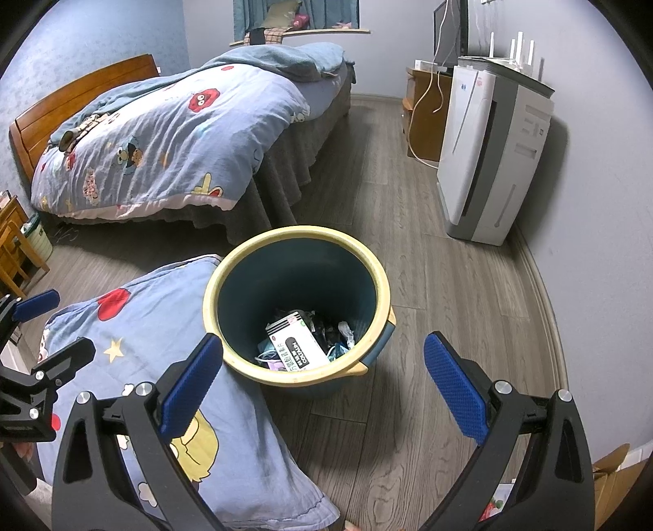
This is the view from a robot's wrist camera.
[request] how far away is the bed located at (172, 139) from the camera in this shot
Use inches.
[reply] About 17.5 in.
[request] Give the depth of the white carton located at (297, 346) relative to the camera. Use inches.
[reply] Around 16.6 in.
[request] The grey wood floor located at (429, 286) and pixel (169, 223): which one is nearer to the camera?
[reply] I'd say the grey wood floor located at (429, 286).
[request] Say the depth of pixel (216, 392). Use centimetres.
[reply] I'd say 26.2 cm.
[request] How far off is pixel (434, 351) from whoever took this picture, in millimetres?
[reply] 97 mm or so.
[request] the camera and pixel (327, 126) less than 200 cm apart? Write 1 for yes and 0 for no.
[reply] 1
